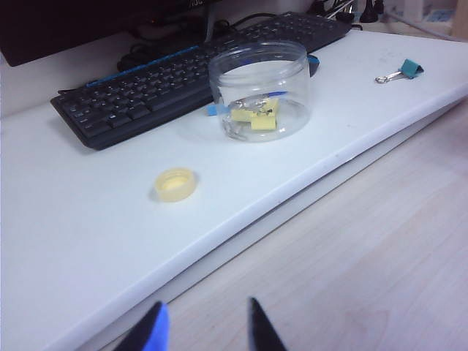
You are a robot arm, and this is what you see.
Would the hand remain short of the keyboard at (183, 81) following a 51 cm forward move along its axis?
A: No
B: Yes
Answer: A
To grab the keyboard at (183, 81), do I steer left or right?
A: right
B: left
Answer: B
